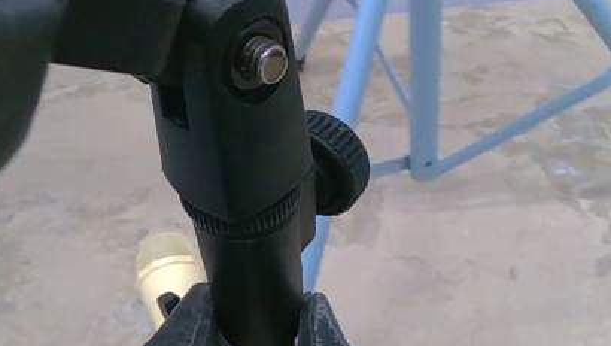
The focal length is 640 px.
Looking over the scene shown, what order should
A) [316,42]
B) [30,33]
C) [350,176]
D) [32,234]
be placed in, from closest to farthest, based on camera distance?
[30,33] < [350,176] < [32,234] < [316,42]

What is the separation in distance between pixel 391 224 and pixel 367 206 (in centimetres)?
2.5

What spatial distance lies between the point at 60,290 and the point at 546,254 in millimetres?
348

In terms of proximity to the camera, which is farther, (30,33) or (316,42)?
(316,42)

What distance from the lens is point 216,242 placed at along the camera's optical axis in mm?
108

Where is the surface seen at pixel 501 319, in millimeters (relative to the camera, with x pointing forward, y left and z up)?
(410, -125, -94)

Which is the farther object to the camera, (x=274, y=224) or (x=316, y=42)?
(x=316, y=42)

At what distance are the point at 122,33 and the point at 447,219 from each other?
1.365 ft

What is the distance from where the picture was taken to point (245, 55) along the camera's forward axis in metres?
0.09

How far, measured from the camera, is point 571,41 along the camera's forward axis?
60.2 cm

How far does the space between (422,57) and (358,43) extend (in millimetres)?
87

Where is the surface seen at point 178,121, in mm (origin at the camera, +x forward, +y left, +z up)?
(95, 19, 8)

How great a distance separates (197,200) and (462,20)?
59.2cm

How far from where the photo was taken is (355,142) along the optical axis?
0.419ft

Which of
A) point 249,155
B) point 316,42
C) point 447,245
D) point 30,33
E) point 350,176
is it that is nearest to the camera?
point 30,33

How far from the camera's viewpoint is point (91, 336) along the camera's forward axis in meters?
0.44

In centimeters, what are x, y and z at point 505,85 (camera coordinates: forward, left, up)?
(56.8, -17.5, 7.6)

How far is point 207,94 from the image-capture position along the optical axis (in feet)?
0.29

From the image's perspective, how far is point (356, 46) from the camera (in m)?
0.31

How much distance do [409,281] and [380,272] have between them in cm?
2.0

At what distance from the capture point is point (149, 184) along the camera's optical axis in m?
0.54

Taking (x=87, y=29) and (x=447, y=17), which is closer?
(x=87, y=29)

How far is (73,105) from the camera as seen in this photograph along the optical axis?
2.056ft
